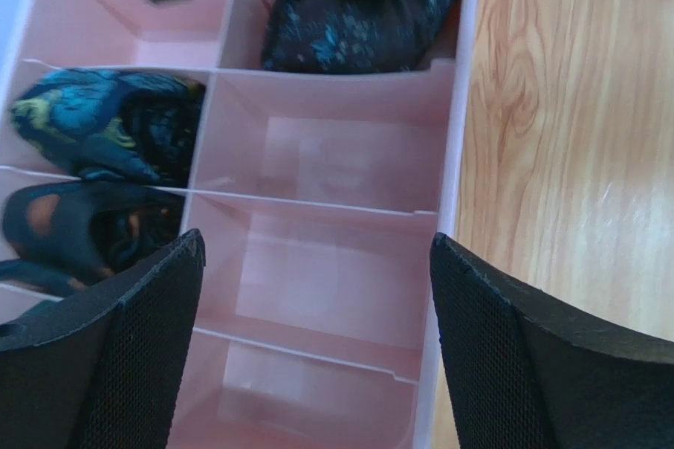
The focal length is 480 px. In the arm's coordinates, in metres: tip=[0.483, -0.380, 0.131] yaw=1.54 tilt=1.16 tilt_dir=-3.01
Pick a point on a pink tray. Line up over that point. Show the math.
Pink tray: pixel (337, 187)
Going straight down, the gripper lands at: (391, 273)
Error right in the image ~ -0.028 m
Error up in the image ~ 0.047 m
Image right, in the arm's axes = (cos(yaw), sin(yaw)) = (cos(1.54), sin(1.54)) = (0.031, 1.000)
Image up, in the arm's axes = (-sin(yaw), cos(yaw)) = (-1.000, 0.031)
Move = error right * image right + error up * image up = -0.028 * (0.031, 1.000) + 0.047 * (-1.000, 0.031) = (-0.048, -0.027) m
Goal = tip + move = (0.483, -0.380) + (-0.048, -0.027) = (0.435, -0.407) m
Length of the move = sqrt((-0.048)**2 + (-0.027)**2) = 0.055 m
Lined up before the move (within 0.02 m)? 0.055 >= 0.02, so no
